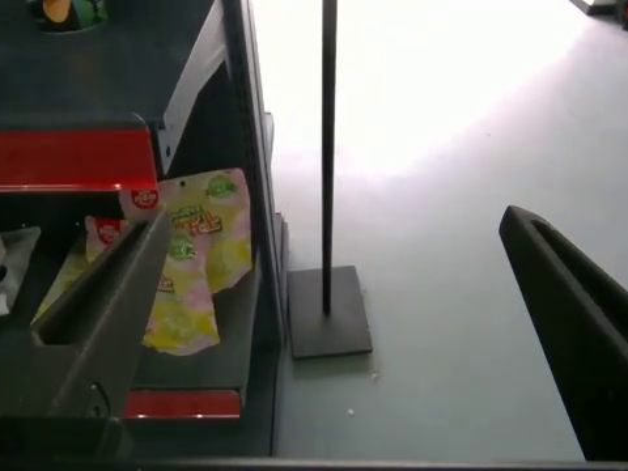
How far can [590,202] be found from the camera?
1.585 m

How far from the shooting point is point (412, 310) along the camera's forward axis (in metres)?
1.291

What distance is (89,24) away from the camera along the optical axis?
38.7cm

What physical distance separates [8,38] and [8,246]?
1.499 ft

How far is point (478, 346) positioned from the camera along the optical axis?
3.990 ft

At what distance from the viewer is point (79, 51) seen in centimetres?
36.0

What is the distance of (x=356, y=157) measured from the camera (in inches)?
68.69

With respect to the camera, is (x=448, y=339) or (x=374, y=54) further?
(x=374, y=54)

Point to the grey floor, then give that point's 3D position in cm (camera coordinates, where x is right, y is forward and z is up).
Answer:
(472, 156), at (64.1, 175.0, 31.8)

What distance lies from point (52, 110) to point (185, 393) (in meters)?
0.432

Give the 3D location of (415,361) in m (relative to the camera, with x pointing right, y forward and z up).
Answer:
(0.278, 1.185, -0.347)

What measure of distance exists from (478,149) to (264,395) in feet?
4.339

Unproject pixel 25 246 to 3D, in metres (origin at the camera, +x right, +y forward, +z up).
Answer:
(-0.502, 0.731, -0.019)

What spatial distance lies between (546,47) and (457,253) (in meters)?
1.528

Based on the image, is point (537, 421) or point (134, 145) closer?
point (134, 145)

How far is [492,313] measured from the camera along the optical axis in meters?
1.286

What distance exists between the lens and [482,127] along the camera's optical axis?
1866mm

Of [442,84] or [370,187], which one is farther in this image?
[442,84]
